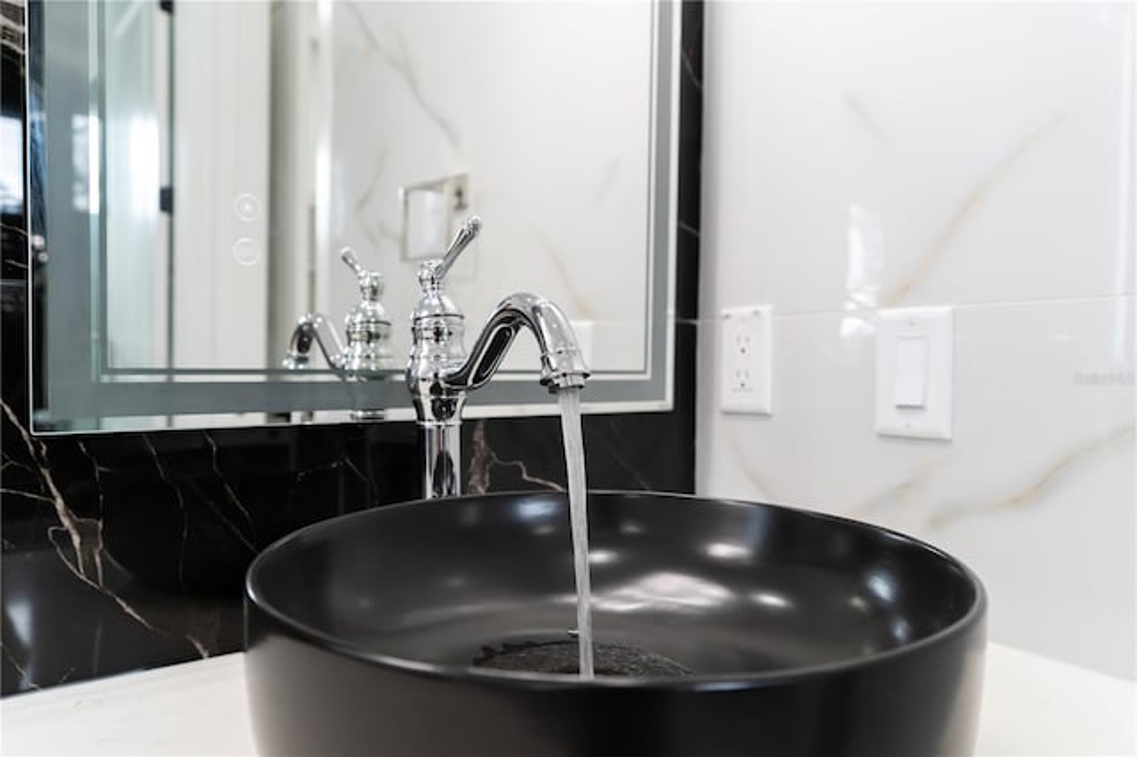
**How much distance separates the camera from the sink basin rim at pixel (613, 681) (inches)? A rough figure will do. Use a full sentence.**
The depth of the sink basin rim at pixel (613, 681) is 21 inches.

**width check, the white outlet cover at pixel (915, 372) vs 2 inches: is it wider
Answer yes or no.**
Yes.

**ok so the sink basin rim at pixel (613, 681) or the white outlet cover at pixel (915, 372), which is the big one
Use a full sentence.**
Measured along its longest side, the larger of the sink basin rim at pixel (613, 681) and the white outlet cover at pixel (915, 372) is the sink basin rim.

